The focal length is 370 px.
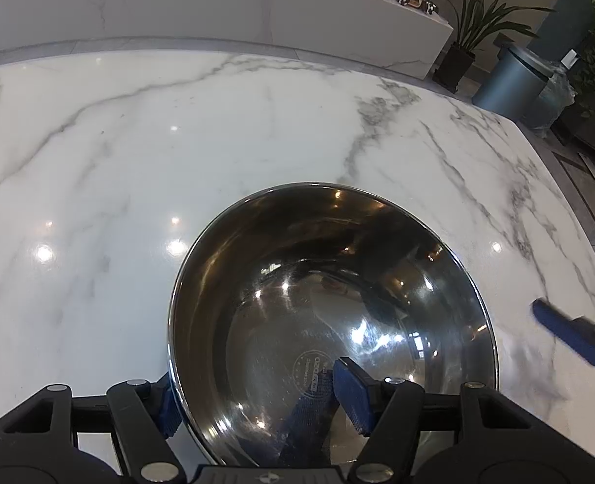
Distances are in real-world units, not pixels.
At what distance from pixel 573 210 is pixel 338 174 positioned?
1.77 metres

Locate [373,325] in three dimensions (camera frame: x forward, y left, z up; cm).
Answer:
(18.0, -3.9, -4.2)

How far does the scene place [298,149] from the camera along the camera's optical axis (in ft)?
0.88

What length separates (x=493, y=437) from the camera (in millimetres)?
63

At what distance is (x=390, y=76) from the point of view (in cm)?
138.4

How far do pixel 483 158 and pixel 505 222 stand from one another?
0.313 feet

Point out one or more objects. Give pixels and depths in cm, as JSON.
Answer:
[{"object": "marble table", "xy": [65, 174], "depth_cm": 19.5}]

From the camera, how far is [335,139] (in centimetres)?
29.1

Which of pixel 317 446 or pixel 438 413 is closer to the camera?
pixel 438 413

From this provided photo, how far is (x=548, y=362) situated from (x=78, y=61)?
48.8 centimetres

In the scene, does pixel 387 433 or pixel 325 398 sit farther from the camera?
pixel 325 398

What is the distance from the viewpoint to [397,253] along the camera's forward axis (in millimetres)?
179

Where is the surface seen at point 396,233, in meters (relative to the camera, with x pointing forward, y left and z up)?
(0.176, -0.049, 0.005)

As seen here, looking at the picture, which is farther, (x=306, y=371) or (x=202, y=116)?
(x=202, y=116)

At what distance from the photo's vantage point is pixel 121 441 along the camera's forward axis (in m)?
0.06

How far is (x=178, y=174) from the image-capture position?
22.1 cm

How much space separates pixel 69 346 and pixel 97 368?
18mm

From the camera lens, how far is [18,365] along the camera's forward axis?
128 millimetres
